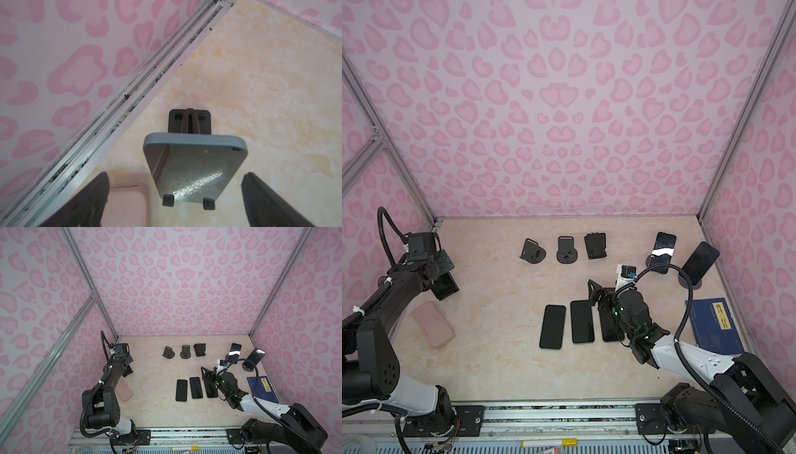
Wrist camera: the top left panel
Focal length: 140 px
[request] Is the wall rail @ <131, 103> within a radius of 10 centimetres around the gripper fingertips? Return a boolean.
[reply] False
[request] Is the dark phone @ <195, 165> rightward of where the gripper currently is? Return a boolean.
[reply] True
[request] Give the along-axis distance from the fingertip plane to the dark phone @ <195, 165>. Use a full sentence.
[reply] Depth-wise, along the approach, the dark phone @ <195, 165> lies in front of the fingers by 0.7 inches.
